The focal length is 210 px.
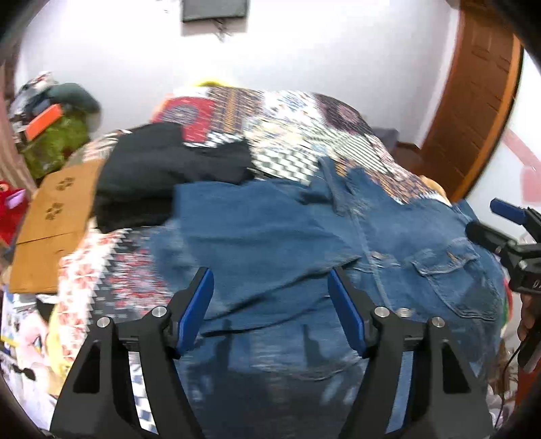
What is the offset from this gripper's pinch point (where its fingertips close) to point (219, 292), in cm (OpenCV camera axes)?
(-5.0, 3.8, 6.0)

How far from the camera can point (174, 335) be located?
0.061 m

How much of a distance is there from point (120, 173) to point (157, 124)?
0.192 m

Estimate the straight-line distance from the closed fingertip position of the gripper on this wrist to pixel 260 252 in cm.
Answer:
7.8

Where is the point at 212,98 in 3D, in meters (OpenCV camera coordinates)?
(-0.183, -0.374, 0.551)

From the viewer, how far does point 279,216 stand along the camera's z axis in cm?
23.8

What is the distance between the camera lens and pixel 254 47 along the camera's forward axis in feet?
3.227

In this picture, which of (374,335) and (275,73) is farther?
(275,73)

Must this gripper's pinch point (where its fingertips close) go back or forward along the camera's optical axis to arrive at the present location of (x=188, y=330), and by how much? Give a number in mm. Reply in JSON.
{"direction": "back", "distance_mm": 62}

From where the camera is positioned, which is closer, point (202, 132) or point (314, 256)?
point (314, 256)

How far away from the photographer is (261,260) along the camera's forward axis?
20.5 cm

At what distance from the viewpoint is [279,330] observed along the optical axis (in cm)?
19.0

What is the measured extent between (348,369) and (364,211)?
10.86 inches

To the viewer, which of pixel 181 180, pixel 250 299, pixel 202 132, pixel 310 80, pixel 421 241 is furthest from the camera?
pixel 310 80

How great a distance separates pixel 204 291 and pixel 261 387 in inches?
4.37

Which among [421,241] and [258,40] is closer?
[421,241]

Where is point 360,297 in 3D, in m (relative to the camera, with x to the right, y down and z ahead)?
(0.040, 0.035, 0.081)

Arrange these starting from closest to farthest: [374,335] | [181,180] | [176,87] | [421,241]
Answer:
[374,335] < [181,180] < [421,241] < [176,87]

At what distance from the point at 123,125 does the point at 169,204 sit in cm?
143.8

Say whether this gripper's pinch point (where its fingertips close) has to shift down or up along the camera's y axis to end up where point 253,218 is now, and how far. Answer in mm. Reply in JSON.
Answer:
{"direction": "up", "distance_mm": 35}

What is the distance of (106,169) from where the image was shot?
0.238 metres

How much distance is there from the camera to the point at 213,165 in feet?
0.839

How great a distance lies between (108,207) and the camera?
0.235m

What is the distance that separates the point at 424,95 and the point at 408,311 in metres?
2.205

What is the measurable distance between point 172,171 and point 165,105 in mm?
429

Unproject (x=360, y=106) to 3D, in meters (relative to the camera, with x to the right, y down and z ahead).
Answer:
(0.749, -0.935, 1.446)

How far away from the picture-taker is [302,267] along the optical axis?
8.22 inches
